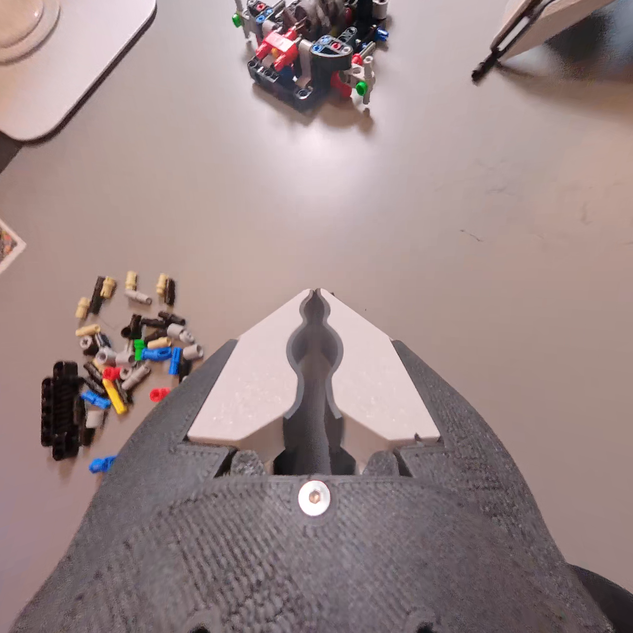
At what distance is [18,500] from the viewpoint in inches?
6.01

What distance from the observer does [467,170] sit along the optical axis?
0.161 metres

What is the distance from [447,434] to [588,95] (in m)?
0.229

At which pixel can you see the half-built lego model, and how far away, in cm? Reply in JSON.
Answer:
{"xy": [310, 51], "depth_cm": 16.1}

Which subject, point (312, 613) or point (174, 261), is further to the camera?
point (174, 261)

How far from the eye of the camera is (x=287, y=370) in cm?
8.3

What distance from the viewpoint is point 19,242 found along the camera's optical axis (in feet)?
0.625

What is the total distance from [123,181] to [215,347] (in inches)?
5.65

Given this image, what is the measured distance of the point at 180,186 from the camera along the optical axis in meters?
0.184

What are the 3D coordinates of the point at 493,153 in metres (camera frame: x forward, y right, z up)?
(0.161, 0.107, 0.099)

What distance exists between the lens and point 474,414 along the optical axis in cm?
7.0

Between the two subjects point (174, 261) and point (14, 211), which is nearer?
point (174, 261)

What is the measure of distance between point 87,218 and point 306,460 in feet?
0.720

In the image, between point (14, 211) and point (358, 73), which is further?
point (14, 211)

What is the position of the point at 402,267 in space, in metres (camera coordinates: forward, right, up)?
(0.154, 0.050, 0.028)

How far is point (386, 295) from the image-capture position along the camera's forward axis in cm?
15.1

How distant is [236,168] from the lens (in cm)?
18.1

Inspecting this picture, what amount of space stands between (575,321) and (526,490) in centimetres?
12.5

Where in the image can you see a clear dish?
(18, 24)
